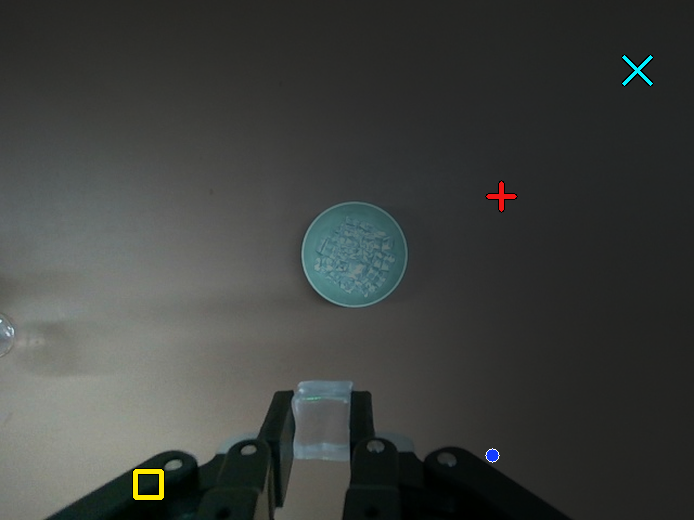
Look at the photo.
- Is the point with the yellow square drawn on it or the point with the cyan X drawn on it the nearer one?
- the point with the yellow square drawn on it
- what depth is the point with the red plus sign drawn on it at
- 57.7cm
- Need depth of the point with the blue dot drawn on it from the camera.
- 60.5cm
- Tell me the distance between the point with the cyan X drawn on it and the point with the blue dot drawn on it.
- 57.0cm
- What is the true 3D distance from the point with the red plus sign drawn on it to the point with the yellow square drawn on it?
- 56.1cm
